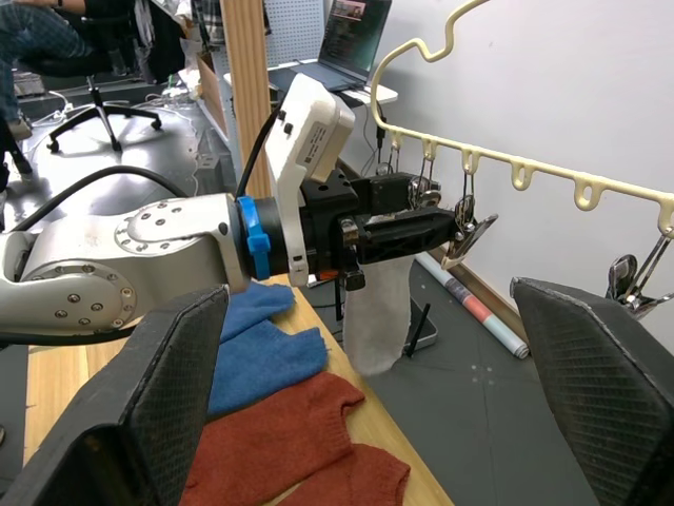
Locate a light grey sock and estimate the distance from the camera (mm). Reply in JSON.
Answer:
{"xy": [373, 317], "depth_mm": 353}

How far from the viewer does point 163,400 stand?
0.067 m

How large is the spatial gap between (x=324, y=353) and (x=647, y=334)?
1.242 ft

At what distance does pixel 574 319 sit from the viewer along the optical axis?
8.0 cm

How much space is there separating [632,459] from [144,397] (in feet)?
0.252

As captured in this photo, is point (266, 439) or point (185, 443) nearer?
point (185, 443)

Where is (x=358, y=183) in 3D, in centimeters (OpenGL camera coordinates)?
(1.4, 4.3, -27.0)

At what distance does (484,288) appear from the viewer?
125.7 centimetres

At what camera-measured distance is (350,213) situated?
0.797ft

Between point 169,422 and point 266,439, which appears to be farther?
point 266,439

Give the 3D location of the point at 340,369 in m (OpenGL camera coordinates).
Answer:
(0.004, -0.123, -0.422)

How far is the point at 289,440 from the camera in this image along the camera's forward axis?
1.169 feet

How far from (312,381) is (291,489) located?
0.103 metres

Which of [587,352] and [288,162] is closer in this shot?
[587,352]

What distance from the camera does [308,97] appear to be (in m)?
0.200

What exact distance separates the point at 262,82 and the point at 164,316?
0.530m

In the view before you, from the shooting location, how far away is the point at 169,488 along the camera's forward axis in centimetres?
6.9

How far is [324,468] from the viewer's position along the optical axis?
34.0 centimetres
